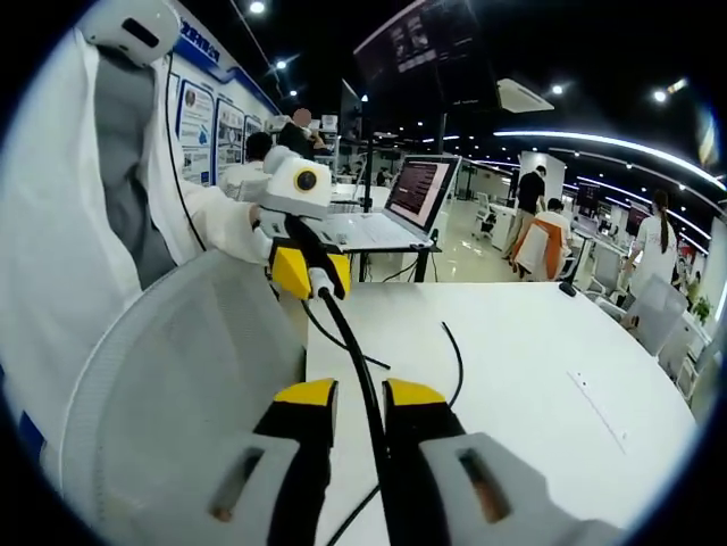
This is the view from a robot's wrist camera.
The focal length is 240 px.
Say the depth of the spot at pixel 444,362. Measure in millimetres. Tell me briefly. 427 mm.
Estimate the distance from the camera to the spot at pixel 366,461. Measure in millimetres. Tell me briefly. Maybe 243 mm.
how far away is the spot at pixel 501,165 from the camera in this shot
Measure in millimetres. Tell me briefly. Around 4502 mm.
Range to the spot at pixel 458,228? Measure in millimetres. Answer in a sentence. The spot at pixel 458,228 sits about 4691 mm away.
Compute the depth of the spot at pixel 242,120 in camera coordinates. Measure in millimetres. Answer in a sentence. It's about 2269 mm away.
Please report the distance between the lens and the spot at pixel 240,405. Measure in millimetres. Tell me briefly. Approximately 232 mm.
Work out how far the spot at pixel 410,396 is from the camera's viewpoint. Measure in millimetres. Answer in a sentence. The camera is 90 mm from the spot at pixel 410,396.
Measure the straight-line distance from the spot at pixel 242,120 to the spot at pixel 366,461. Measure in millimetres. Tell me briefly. approx 3343 mm
